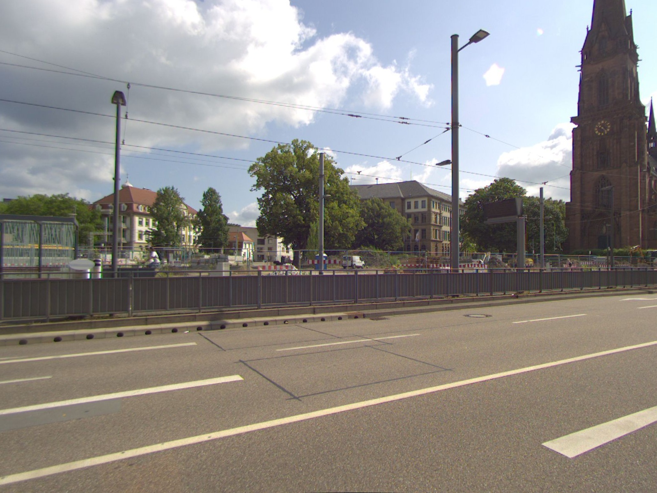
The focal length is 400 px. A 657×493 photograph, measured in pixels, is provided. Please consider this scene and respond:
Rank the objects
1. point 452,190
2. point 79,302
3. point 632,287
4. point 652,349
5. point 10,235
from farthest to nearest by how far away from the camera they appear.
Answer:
point 632,287
point 10,235
point 452,190
point 79,302
point 652,349

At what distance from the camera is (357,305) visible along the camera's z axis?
11468 mm

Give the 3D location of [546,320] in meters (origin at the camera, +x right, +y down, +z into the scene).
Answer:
(5.03, 1.64, 9.00)

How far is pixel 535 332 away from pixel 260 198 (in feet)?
208

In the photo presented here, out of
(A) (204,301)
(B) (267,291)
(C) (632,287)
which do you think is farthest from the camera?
(C) (632,287)

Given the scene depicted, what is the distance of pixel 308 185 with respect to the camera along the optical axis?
66752 mm

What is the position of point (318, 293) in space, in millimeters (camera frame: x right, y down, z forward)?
(-259, 1245, 11138)

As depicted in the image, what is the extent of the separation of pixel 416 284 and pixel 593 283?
10223 millimetres

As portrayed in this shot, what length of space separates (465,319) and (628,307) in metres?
5.48

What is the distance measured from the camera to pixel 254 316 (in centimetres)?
968

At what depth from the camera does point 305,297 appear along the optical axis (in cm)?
1096

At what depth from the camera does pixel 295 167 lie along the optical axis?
63893 millimetres

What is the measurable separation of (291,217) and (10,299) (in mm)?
56966

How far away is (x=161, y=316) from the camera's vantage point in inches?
361

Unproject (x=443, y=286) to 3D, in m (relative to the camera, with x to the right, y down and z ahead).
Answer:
(3.83, 1.26, 13.22)

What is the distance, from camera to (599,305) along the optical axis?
11747 mm

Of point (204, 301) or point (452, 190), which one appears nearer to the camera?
point (204, 301)

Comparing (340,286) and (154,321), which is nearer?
(154,321)

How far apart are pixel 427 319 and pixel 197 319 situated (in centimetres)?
539

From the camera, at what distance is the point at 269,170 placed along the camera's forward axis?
66.8 metres

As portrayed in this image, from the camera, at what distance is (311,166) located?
7196 cm

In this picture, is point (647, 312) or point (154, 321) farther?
point (647, 312)

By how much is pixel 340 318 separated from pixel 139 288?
460cm
